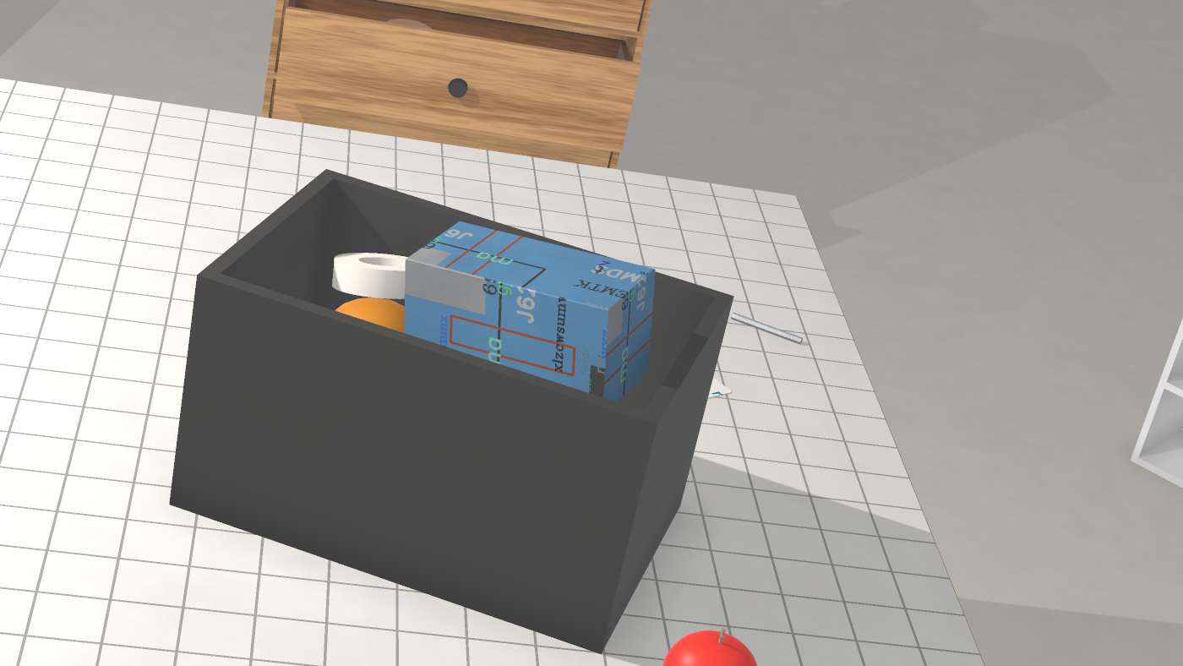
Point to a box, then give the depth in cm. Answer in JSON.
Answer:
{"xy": [533, 307], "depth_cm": 128.2}

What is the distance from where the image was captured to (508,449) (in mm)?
1269

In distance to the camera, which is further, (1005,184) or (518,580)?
(1005,184)

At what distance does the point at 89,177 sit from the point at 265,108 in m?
1.281

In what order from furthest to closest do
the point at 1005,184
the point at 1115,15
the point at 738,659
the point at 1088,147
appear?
the point at 1115,15
the point at 1088,147
the point at 1005,184
the point at 738,659

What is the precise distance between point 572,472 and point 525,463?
0.030 metres

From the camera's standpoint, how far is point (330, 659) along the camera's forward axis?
1252 millimetres

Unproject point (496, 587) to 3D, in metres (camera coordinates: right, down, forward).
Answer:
(-0.060, 0.160, 1.312)

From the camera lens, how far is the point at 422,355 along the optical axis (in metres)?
1.260

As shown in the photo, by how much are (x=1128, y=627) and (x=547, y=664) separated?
1615 millimetres

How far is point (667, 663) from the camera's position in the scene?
49.30 inches

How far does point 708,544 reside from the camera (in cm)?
144.6

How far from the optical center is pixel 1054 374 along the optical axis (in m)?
3.341

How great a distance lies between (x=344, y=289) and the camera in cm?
138.1

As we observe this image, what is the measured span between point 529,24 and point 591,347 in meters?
1.943

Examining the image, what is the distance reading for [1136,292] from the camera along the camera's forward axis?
3699 millimetres

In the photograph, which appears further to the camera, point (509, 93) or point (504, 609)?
point (509, 93)

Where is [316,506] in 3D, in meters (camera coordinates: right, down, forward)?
(-0.175, 0.110, 1.328)
